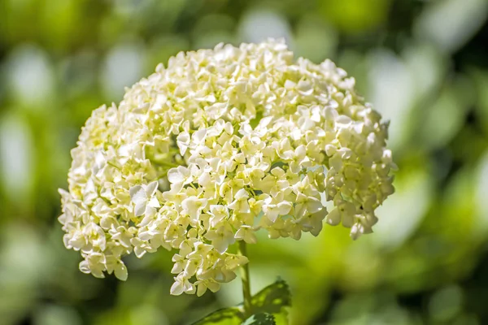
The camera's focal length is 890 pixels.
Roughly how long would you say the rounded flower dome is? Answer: approximately 0.17 m
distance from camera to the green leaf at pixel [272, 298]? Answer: approximately 0.49 m
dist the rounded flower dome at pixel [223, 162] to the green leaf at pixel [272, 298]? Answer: approximately 0.09 m
